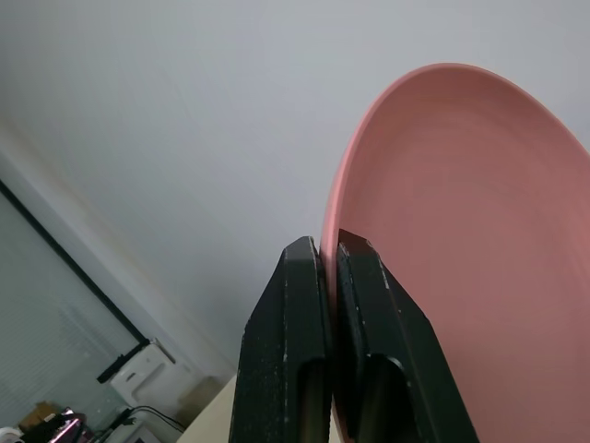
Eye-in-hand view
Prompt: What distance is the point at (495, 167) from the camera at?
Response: Around 17.3 cm.

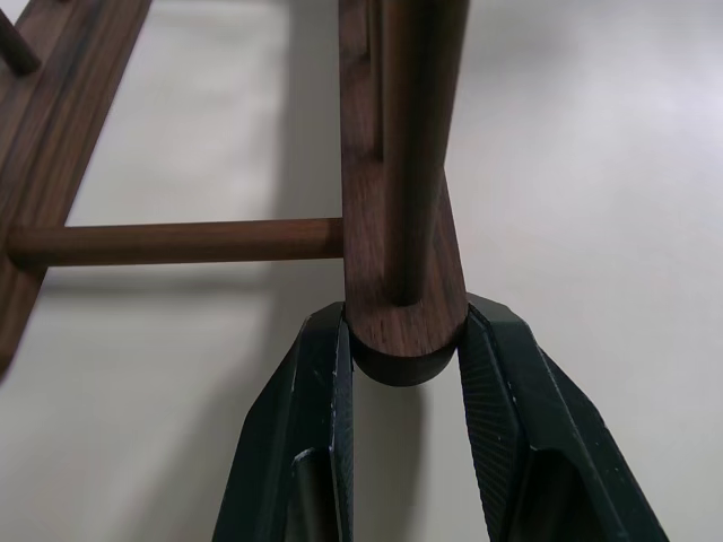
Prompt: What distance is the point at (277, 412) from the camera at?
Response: Around 6.7 cm.

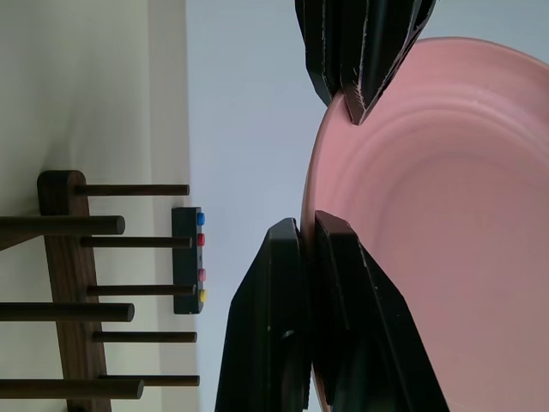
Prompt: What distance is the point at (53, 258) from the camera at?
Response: Around 22.5 cm.

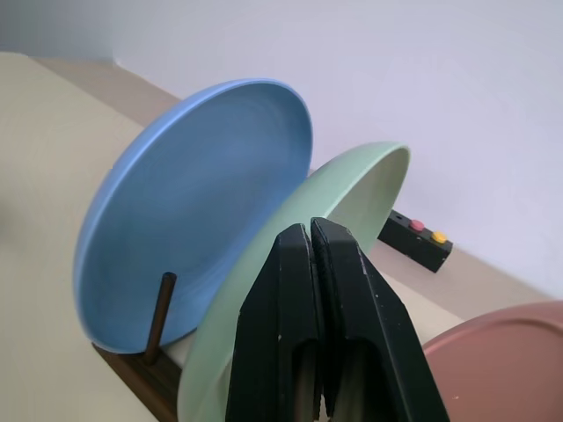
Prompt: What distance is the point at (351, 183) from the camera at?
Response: Around 12.2 cm.

